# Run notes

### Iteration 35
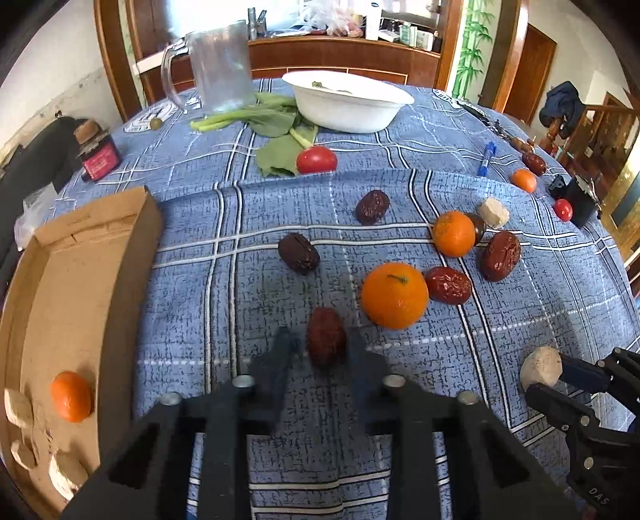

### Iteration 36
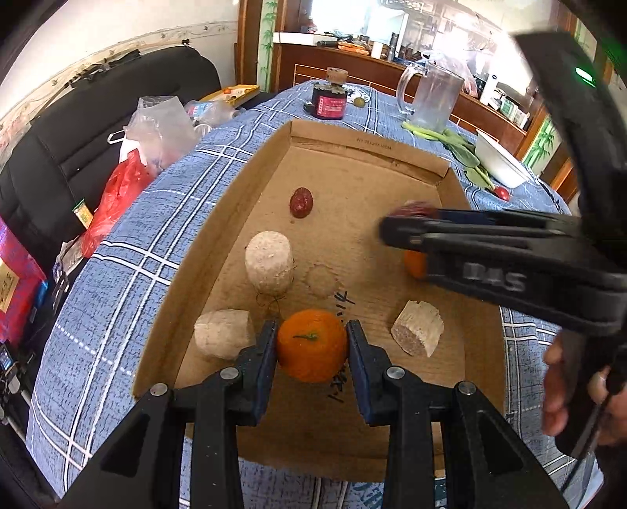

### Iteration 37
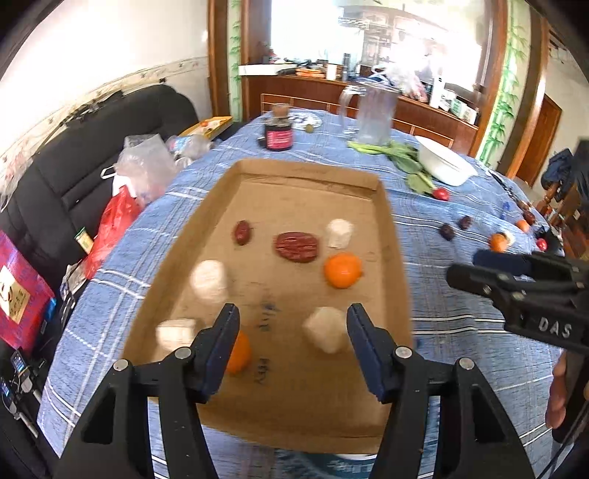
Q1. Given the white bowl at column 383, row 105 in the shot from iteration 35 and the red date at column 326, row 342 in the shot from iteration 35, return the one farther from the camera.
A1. white bowl

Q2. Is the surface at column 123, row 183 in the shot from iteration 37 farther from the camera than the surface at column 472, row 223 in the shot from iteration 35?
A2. Yes

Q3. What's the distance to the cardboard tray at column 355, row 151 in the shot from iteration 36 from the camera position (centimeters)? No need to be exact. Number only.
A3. 26

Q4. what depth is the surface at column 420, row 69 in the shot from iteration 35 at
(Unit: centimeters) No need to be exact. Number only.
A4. 56

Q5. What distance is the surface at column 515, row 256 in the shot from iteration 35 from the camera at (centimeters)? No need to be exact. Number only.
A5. 14

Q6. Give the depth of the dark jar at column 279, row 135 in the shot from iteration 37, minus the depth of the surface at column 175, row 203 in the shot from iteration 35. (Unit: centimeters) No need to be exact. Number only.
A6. 20

